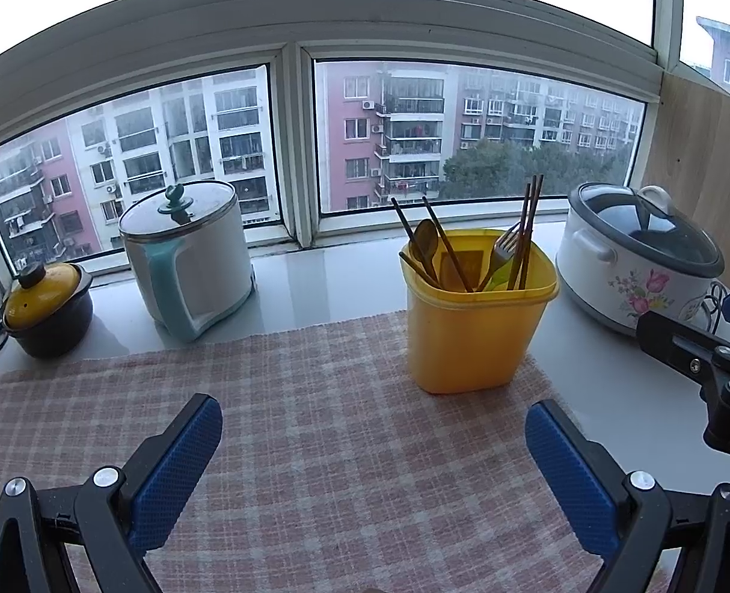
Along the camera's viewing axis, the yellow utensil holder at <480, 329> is 312 millimetres out.
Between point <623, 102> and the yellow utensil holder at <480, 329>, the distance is 813 millimetres.
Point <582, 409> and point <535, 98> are 603 millimetres apart.
